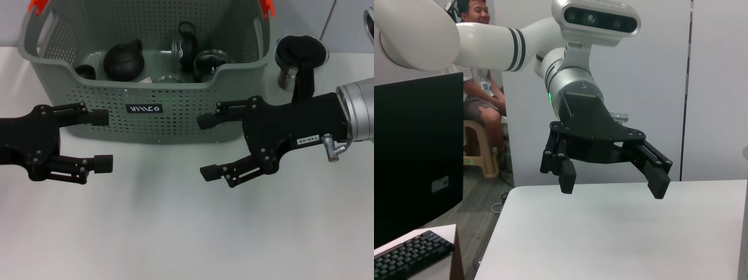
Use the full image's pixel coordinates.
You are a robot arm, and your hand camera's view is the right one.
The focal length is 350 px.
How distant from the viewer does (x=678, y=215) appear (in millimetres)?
643

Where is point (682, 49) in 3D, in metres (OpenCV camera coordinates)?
(0.236, -0.186, 0.714)

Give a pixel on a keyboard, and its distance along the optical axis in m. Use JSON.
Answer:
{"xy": [410, 256], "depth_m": 0.865}

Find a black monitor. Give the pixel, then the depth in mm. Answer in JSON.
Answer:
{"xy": [418, 158], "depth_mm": 788}

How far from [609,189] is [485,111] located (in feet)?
5.767

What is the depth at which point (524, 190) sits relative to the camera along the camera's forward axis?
767 millimetres

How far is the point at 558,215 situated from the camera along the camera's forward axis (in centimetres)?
66.3

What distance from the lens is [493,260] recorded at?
55.1 cm

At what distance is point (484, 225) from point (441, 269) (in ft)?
3.952

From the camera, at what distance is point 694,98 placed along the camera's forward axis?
0.754 meters

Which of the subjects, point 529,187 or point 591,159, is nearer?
point 591,159

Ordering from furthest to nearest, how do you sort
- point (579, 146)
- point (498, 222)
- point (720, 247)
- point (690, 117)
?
1. point (690, 117)
2. point (498, 222)
3. point (720, 247)
4. point (579, 146)

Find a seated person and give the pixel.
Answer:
(478, 88)

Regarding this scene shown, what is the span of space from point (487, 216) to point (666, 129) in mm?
1583

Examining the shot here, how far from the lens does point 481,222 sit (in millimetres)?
2073

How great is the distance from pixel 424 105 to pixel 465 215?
152.1 cm

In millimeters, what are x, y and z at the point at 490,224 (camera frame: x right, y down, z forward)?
(-425, 474, 2047)

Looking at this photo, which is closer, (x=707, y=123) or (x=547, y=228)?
(x=547, y=228)

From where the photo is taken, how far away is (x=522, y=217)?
665 mm

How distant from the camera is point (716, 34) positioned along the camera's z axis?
697mm
